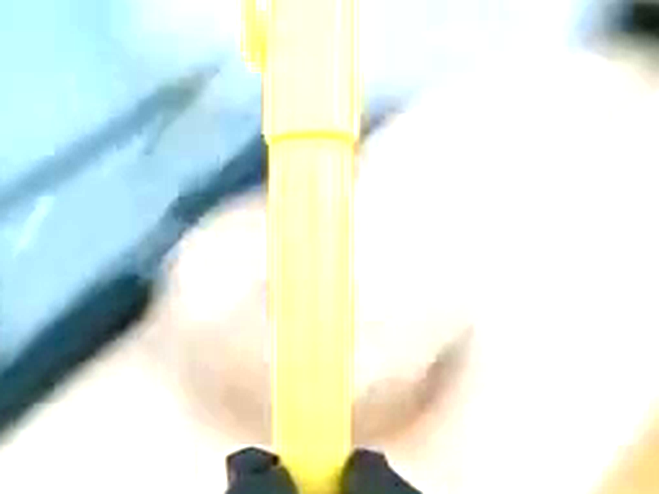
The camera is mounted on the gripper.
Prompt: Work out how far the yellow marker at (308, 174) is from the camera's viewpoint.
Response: 3.8 in

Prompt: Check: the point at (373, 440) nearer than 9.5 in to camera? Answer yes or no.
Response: no

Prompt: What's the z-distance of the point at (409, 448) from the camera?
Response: 14.4 in

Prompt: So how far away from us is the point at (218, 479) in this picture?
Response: 13.6 in

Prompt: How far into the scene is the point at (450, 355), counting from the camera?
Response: 14.5 in

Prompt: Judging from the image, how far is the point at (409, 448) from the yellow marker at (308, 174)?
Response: 11.3 in

